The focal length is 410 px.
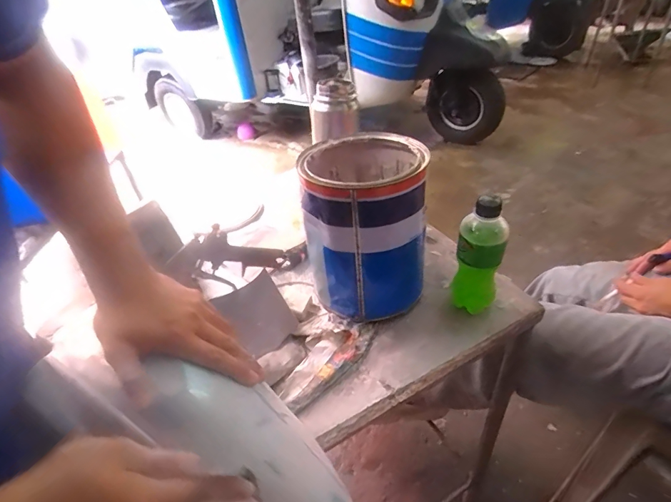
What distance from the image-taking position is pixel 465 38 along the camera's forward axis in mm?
2148

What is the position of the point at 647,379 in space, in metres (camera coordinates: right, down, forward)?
(0.453, 0.187, 0.592)

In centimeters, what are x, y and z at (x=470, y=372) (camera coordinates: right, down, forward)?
(22.8, 20.7, 69.2)

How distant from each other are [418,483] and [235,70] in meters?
2.420

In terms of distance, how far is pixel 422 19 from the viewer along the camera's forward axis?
191.3 cm

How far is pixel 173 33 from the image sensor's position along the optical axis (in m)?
2.496

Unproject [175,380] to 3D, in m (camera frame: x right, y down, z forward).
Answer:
(-0.155, 0.125, 0.395)

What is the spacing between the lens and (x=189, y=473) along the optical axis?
33.8cm

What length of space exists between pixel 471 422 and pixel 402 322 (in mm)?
779

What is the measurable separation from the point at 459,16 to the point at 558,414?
1.936 meters

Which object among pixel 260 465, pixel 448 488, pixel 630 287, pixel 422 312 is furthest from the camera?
pixel 448 488

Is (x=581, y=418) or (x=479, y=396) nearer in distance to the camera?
(x=479, y=396)

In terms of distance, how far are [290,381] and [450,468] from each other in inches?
30.90

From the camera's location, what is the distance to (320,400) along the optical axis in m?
0.481

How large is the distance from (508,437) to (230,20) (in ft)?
7.935

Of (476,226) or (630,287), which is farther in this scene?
(630,287)

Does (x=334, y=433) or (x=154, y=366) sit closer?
(x=154, y=366)

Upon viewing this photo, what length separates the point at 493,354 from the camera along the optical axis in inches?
26.66

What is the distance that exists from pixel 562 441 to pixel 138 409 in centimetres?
116.8

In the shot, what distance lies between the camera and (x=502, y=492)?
1014mm

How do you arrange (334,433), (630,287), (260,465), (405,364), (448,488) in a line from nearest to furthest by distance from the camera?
(260,465), (334,433), (405,364), (630,287), (448,488)

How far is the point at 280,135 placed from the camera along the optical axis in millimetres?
2772

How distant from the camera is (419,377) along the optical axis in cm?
49.4
